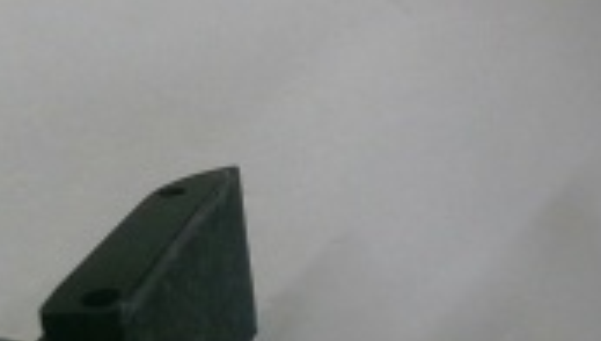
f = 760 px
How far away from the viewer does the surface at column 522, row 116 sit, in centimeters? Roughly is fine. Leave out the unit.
14
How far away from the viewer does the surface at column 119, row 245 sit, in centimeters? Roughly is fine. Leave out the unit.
8
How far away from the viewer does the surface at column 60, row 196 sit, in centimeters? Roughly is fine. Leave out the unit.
13
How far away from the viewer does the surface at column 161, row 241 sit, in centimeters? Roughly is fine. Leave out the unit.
8
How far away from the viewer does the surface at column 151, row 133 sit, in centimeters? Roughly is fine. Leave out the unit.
14
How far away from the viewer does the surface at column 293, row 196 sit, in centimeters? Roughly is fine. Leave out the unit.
13
